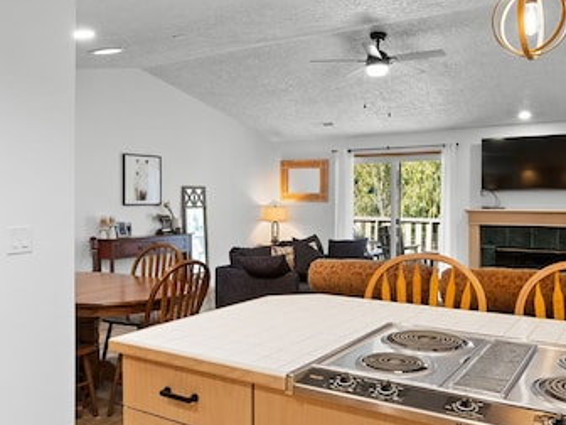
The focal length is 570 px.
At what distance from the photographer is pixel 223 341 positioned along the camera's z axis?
155 cm

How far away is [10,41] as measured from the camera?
251 cm

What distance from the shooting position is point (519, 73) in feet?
19.6

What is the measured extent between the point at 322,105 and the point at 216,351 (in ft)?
20.7

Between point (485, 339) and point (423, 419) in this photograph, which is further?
point (485, 339)

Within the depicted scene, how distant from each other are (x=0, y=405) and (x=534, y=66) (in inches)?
219

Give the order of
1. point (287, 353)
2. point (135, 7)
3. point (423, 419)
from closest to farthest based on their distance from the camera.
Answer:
point (423, 419) < point (287, 353) < point (135, 7)

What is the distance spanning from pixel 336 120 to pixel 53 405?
6.06 meters

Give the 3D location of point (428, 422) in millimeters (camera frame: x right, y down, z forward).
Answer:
(279, 401, 1103)

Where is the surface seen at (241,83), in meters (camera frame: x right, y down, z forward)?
(-0.51, -1.61, 7.04)

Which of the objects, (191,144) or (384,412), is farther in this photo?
(191,144)

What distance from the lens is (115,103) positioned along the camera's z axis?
21.8 feet

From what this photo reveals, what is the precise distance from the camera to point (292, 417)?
1.28 metres

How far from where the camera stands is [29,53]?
8.50 feet

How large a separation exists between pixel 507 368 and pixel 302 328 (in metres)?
0.60

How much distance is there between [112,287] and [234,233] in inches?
187

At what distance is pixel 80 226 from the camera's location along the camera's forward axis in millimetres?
6198

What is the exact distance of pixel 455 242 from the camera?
8186mm

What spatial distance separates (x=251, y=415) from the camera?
1.34 meters

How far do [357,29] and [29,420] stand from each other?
12.0 feet

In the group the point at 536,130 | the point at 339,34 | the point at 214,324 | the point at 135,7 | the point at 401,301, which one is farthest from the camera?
the point at 536,130

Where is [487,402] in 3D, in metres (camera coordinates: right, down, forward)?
(0.40, 0.37, 1.11)

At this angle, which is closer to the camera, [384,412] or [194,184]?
[384,412]
